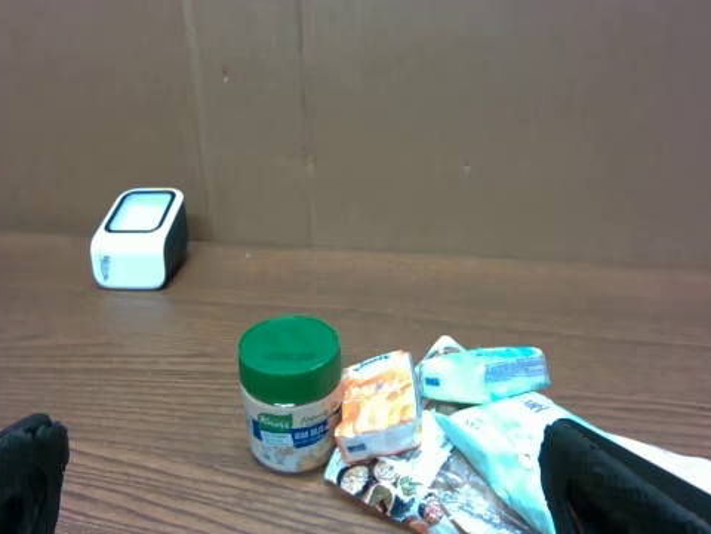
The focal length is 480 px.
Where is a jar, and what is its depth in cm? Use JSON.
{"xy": [289, 347], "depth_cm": 30.1}
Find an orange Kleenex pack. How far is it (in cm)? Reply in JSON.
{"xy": [381, 417], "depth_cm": 28.8}
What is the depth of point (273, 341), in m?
0.308
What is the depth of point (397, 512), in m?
0.274
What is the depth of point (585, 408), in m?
0.354
